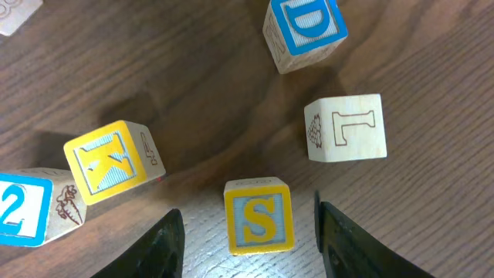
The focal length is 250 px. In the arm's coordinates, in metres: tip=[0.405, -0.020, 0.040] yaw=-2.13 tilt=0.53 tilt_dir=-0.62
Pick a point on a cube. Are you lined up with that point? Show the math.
Cube: pixel (343, 118)
Going straight down, the gripper lands at: (243, 219)
Error right in the picture ≈ 0.048 m
Error up in the picture ≈ 0.046 m
Picture right, in the arm's axes = (cos(yaw), sin(yaw)) = (cos(-2.13), sin(-2.13)) = (-0.531, -0.848)
Picture up, in the arm's axes = (-sin(yaw), cos(yaw)) = (0.848, -0.531)
Move = error right * picture right + error up * picture up = 0.048 * (-0.531, -0.848) + 0.046 * (0.848, -0.531) = (0.014, -0.065) m
New position = tip + move = (0.405, -0.020) + (0.014, -0.065) = (0.419, -0.085) m
Length of the move = sqrt(0.014^2 + (-0.065)^2) = 0.066 m
Lined up (within 0.02 m)? 0.066 >= 0.02, so no
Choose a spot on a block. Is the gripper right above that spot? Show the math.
Block: pixel (112, 155)
Going straight down, the gripper lands at: (243, 219)
Error right in the picture ≈ -0.059 m
Error up in the picture ≈ 0.028 m
Picture right, in the arm's axes = (cos(yaw), sin(yaw)) = (cos(-2.13), sin(-2.13)) = (-0.531, -0.848)
Picture up, in the arm's axes = (-sin(yaw), cos(yaw)) = (0.848, -0.531)
Move = error right * picture right + error up * picture up = -0.059 * (-0.531, -0.848) + 0.028 * (0.848, -0.531) = (0.055, 0.035) m
New position = tip + move = (0.405, -0.020) + (0.055, 0.035) = (0.460, 0.015) m
Length of the move = sqrt(0.055^2 + 0.035^2) = 0.065 m
Lined up (within 0.02 m)? 0.065 >= 0.02, so no
